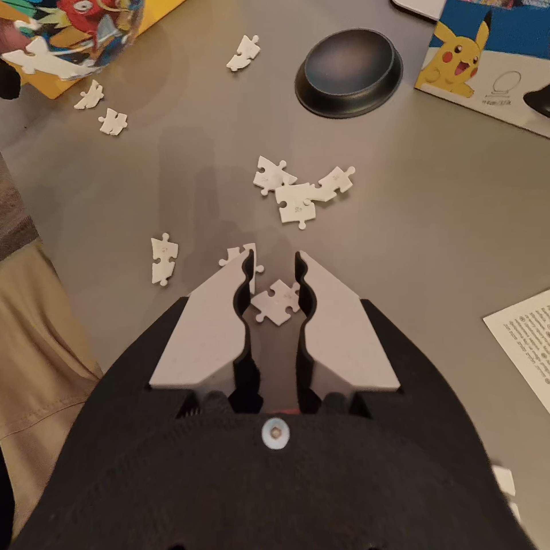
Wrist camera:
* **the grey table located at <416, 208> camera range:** 16.7 cm.
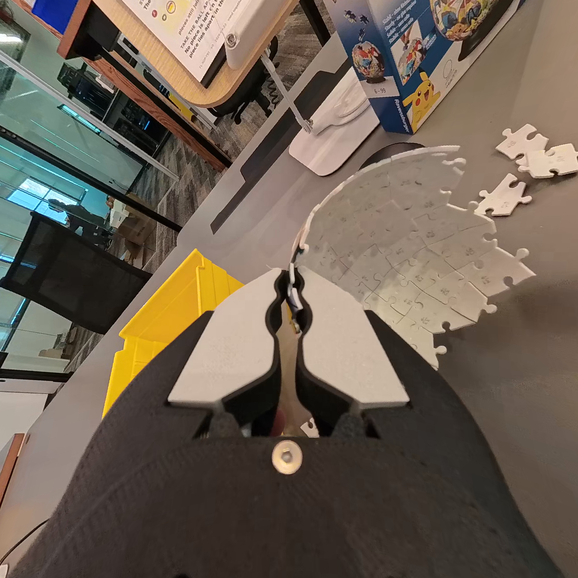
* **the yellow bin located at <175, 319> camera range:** 38.6 cm.
